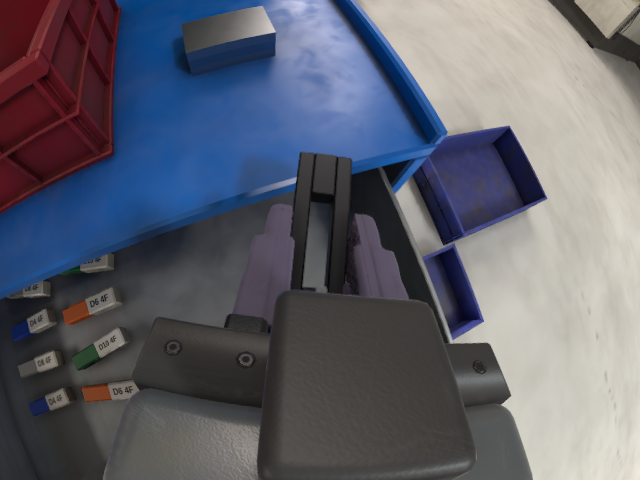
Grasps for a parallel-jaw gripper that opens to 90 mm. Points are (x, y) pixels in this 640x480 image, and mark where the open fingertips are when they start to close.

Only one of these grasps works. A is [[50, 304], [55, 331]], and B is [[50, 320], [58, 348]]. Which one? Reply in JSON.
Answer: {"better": "A", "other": "finger_hits_object"}

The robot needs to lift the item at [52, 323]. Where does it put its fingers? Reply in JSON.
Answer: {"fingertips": [[32, 311], [39, 341]]}

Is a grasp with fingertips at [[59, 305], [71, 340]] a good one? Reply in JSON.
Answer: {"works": false, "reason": "slips"}

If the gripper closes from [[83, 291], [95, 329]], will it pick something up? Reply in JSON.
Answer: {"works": true}

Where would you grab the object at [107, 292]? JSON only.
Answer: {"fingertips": [[89, 291], [98, 323]]}

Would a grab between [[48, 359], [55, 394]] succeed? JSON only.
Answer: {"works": false, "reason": "finger_hits_object"}

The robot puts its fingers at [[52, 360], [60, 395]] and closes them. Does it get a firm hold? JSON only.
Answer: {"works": false, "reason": "finger_hits_object"}

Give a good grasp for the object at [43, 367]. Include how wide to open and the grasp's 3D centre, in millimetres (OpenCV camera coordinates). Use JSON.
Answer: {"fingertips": [[39, 348], [47, 378]], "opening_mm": 44, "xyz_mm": [-382, 171, 275]}

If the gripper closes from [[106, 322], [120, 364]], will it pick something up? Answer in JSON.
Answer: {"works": true}

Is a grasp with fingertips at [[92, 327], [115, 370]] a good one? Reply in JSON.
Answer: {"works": true}

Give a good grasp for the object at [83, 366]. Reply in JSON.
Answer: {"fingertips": [[96, 332], [110, 365]]}

